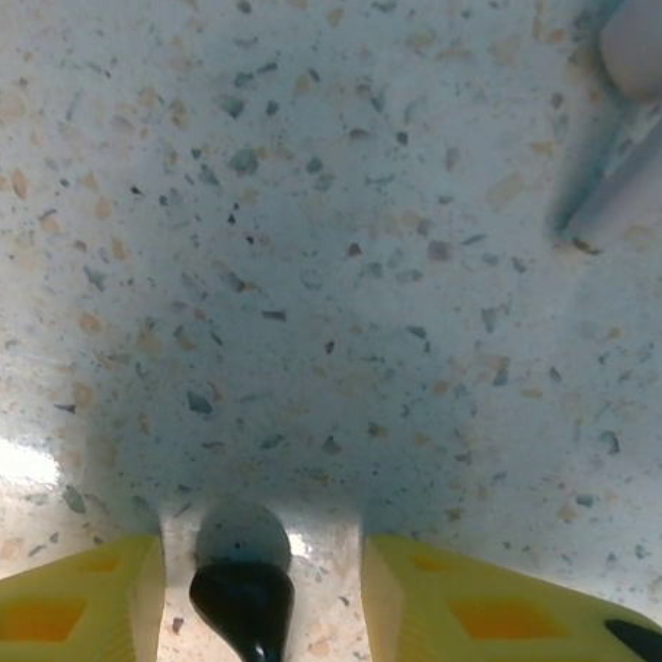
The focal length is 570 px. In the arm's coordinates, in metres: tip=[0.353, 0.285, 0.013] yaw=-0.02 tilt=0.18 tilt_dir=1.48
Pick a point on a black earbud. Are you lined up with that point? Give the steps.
Black earbud: at (245, 610)
Where the gripper would land: (262, 562)
Error right in the picture ≈ -0.002 m
Error up in the picture ≈ -0.002 m
Picture right, in the arm's axes = (cos(yaw), sin(yaw)) = (cos(-0.02), sin(-0.02)) = (1.000, -0.020)
Picture up, in the arm's axes = (-sin(yaw), cos(yaw)) = (0.020, 1.000)
Move = error right × picture right + error up × picture up = -0.002 × (1.000, -0.020) + (-0.002) × (0.020, 1.000) = (-0.002, -0.002) m
Target = tip + move = (0.353, 0.285) + (-0.002, -0.002) = (0.351, 0.283) m
Length of the move = √((-0.002)² + (-0.002)²) = 0.003 m
Lined up (within 0.02 m)? 0.003 < 0.02, so yes
